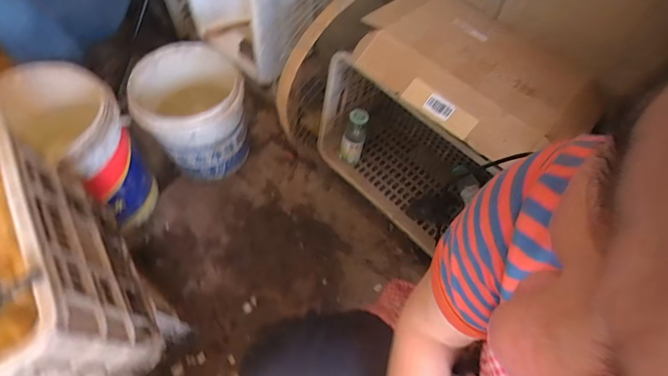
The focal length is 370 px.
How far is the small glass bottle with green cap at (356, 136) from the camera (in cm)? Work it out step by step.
Edge pixels: (361, 108), (347, 162)
True size ≈ 15.3 cm
Size in the image = √((361 - 347)² + (162 - 108)²) = 56 px
Depth = focal length × true size / size in the image = 370 × 15.3 / 56 = 101.1 cm
